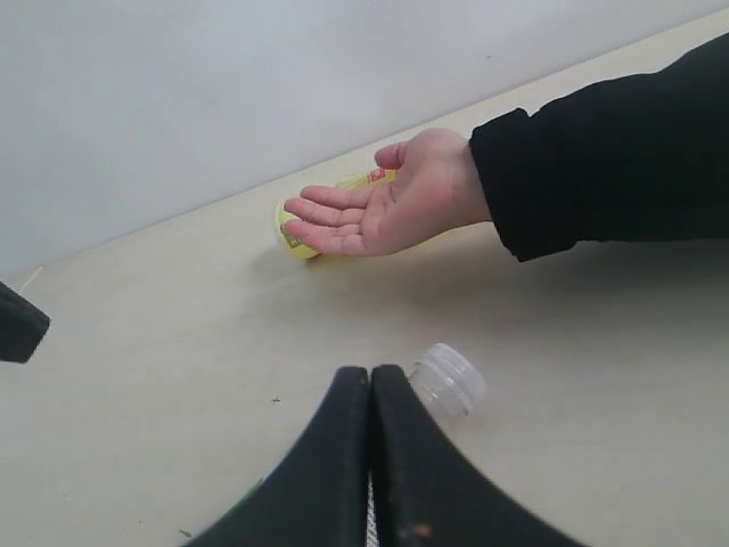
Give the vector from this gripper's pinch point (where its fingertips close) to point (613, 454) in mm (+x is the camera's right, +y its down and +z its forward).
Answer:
(126, 69, 168)

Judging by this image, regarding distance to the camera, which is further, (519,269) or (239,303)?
(239,303)

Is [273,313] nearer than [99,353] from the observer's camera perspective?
Yes

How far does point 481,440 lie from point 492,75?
1.464 feet

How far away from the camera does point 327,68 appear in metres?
0.67

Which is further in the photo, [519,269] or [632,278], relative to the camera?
[519,269]

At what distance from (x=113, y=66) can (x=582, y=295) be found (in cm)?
64.2

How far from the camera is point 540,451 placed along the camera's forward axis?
307mm

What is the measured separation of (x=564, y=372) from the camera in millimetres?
336

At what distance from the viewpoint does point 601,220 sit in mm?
306

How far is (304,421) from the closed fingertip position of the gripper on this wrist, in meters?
0.31

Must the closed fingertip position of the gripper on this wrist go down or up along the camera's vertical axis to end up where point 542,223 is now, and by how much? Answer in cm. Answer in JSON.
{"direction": "up", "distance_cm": 5.0}

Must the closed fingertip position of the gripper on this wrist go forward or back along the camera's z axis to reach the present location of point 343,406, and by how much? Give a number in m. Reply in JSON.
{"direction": "back", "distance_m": 0.023}

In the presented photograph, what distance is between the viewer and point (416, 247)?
50.4 centimetres

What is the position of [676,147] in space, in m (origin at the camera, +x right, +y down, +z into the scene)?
(0.149, -0.050, 0.270)

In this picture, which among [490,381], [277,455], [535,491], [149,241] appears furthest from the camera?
[149,241]

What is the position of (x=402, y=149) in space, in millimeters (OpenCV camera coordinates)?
(29, -75, 414)

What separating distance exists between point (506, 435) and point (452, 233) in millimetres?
209

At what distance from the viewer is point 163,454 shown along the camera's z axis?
46.6 cm

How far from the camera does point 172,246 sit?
79.9 cm

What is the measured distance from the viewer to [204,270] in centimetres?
68.9

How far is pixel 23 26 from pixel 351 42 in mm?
421

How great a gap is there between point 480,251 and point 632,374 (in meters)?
0.17

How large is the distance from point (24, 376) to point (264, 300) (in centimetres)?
37.2

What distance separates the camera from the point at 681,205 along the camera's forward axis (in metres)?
0.28

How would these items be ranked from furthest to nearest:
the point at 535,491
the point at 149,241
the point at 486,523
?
1. the point at 149,241
2. the point at 535,491
3. the point at 486,523

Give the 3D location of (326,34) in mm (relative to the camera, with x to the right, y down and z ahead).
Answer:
(-42, -248, 644)
